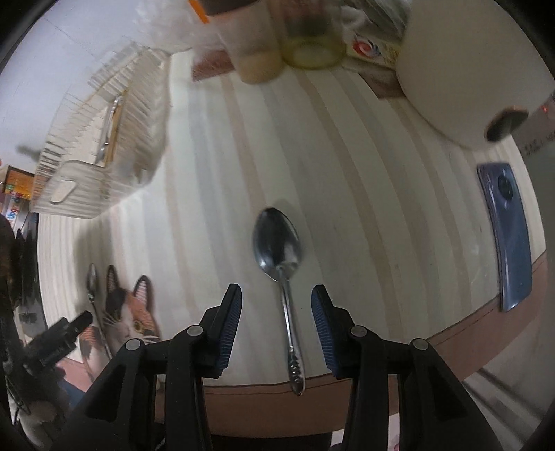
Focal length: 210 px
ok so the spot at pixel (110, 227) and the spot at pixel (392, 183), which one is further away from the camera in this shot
spot at pixel (110, 227)
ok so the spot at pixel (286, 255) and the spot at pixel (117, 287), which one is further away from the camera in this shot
spot at pixel (117, 287)
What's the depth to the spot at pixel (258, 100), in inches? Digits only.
7.7
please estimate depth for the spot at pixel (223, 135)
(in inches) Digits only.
7.8
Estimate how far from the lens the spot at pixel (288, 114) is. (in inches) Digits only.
7.4
